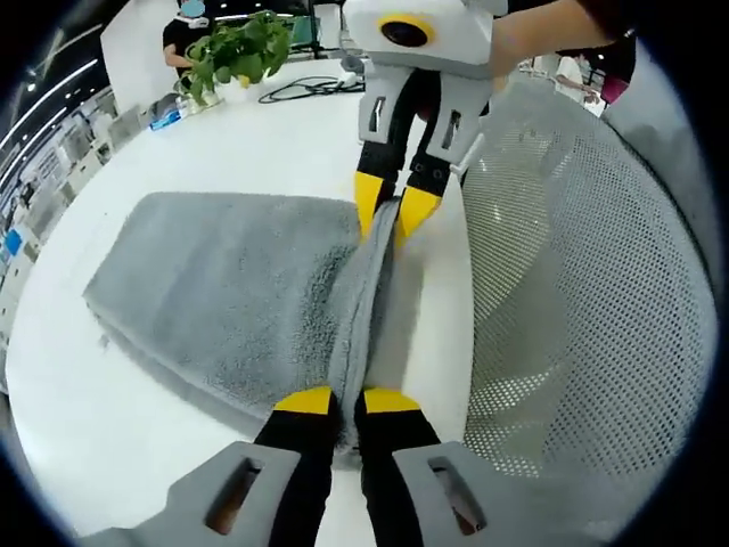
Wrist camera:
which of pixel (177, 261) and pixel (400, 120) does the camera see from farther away Pixel (177, 261).
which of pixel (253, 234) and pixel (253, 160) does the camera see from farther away Pixel (253, 160).
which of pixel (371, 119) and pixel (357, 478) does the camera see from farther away Pixel (371, 119).
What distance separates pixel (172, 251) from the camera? 176 millimeters.
